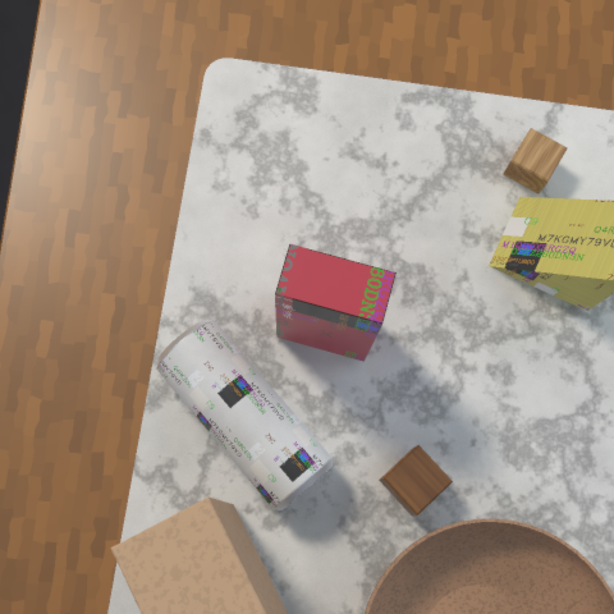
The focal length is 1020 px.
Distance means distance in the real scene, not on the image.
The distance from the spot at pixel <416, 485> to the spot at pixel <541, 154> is 25.6 centimeters.
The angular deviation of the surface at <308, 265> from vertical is 90°.
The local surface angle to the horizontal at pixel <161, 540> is 0°.
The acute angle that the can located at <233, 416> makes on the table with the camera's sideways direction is 49°.
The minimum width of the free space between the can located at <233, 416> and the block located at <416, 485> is 3.5 centimeters.
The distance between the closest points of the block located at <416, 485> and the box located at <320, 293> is 7.1 centimeters.
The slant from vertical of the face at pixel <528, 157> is 90°.
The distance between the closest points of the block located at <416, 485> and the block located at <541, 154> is 21.2 centimeters.
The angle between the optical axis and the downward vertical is 12°.
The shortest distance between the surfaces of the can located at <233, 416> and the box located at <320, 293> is 2.8 centimeters.
